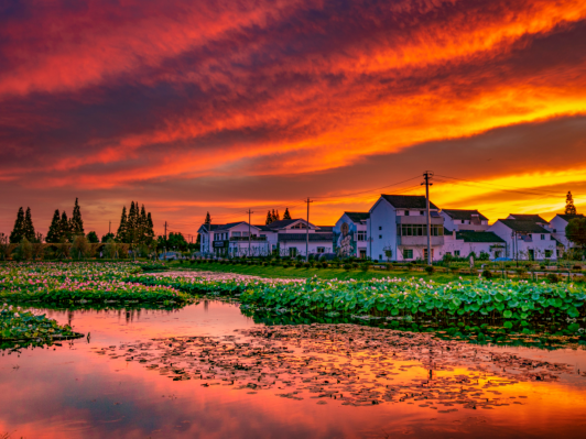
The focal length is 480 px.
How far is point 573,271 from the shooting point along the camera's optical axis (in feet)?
96.2

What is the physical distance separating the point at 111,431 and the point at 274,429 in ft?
6.47

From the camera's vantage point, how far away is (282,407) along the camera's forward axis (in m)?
6.60

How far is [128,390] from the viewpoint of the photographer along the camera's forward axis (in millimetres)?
7380

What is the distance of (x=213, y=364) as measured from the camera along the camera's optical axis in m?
9.02

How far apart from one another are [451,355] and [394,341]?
5.93 feet

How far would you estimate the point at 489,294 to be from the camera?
51.4 ft

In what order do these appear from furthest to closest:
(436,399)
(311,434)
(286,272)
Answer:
(286,272) → (436,399) → (311,434)

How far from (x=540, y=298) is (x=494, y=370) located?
26.0 feet

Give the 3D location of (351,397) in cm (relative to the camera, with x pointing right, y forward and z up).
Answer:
(86, 697, -260)

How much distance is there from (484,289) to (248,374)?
10710 millimetres

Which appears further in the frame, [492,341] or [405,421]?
[492,341]

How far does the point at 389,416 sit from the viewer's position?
20.6 feet

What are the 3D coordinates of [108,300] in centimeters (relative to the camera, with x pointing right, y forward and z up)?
(-867, 2219, -384)

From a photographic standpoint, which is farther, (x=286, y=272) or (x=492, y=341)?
(x=286, y=272)

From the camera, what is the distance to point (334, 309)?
1800 cm

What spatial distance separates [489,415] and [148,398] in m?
4.74

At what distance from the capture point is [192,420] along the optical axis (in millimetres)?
6118

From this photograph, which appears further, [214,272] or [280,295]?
[214,272]

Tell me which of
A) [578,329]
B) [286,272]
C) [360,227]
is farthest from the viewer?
[360,227]

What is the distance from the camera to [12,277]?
28150mm

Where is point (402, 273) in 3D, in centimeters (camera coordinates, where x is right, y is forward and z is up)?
(767, 3370, -379)

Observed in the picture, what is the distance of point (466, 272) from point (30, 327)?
26712 millimetres
